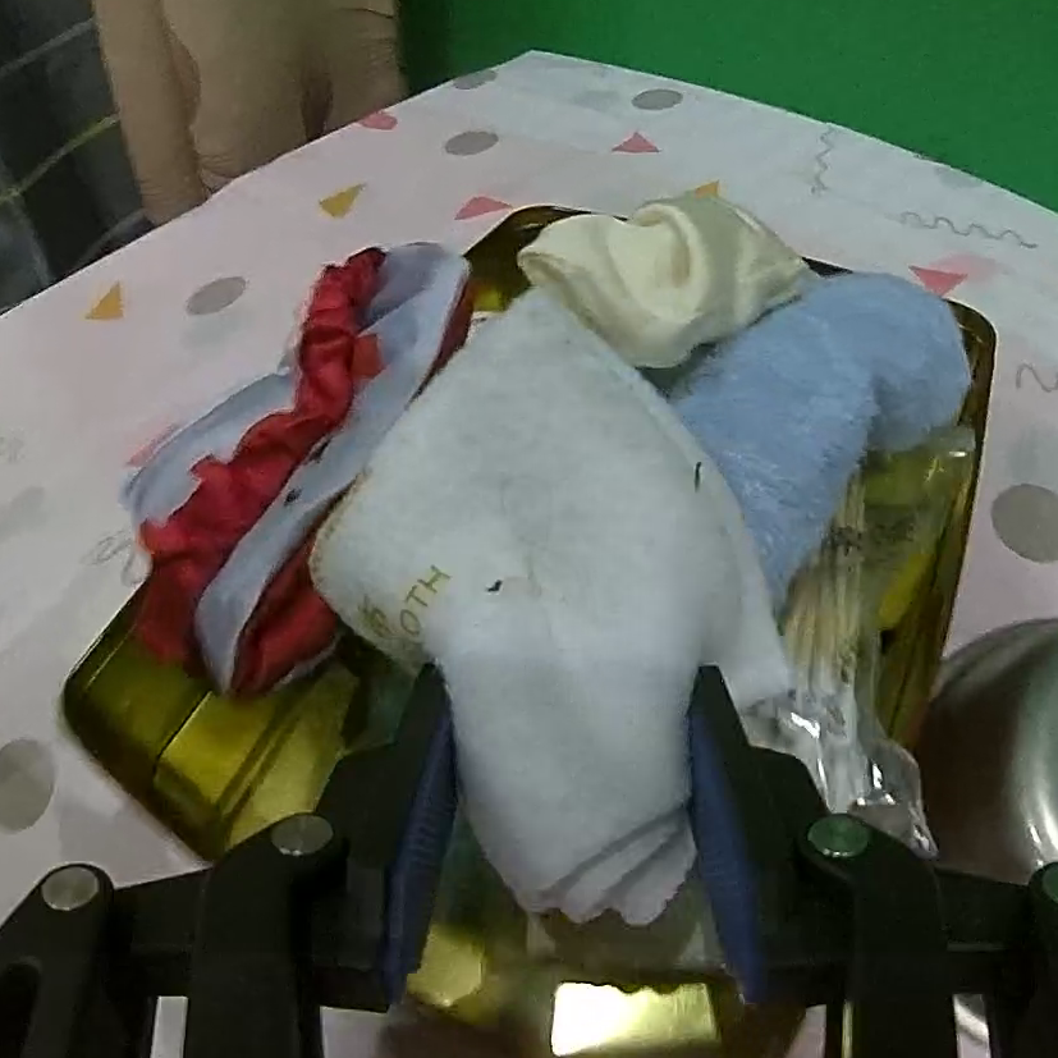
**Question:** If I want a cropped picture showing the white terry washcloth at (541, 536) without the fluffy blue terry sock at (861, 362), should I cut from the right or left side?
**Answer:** right

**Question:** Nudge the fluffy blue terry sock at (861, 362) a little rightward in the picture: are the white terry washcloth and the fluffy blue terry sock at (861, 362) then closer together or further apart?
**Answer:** further apart

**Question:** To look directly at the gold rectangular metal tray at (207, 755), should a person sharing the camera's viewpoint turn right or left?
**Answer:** left

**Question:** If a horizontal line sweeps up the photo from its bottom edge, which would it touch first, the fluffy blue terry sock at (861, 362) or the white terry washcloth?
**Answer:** the white terry washcloth

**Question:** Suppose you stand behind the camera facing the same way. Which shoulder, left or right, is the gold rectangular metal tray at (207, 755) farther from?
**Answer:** right

